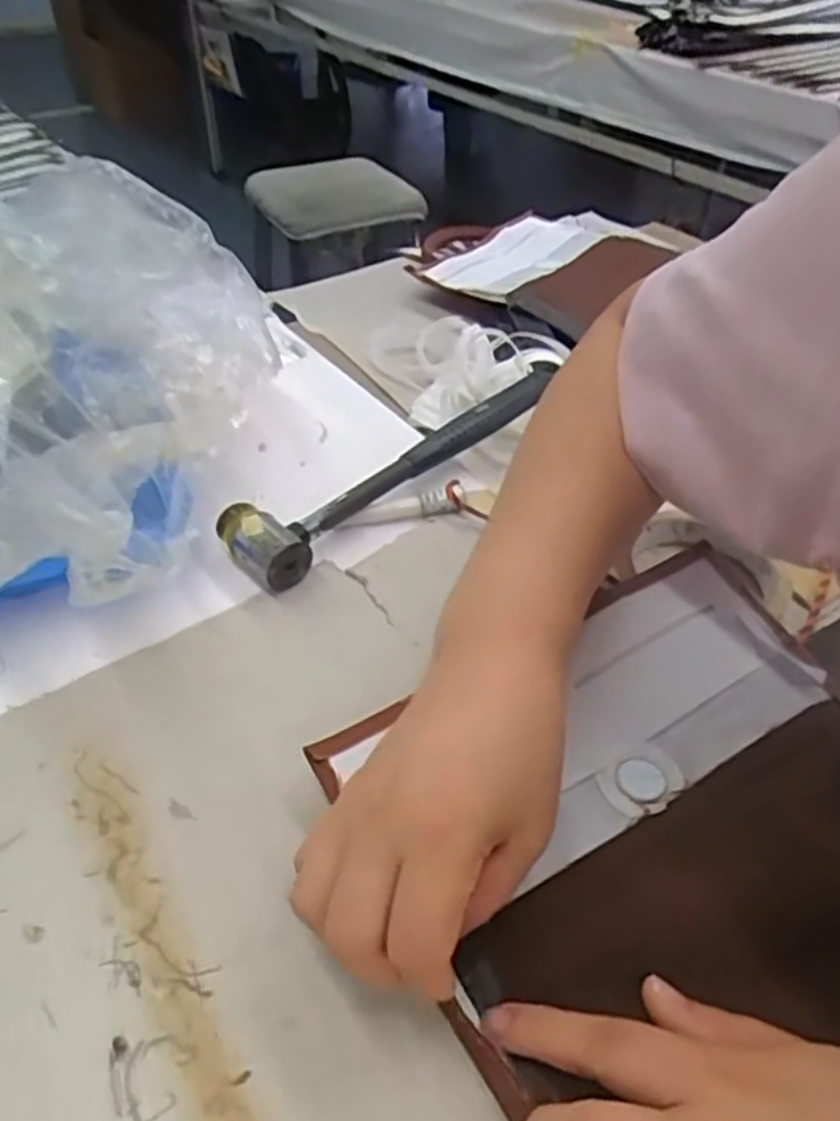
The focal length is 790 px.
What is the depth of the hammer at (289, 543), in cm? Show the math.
Opposite edges: (216, 529), (557, 370)
Physical size across the view ≈ 22.9 cm
Apparent size = sqrt((557 - 216)^2 + (529 - 370)^2) = 376 px
Depth = focal length * physical size / apparent size = 790 * 22.9 / 376 = 48.1 cm
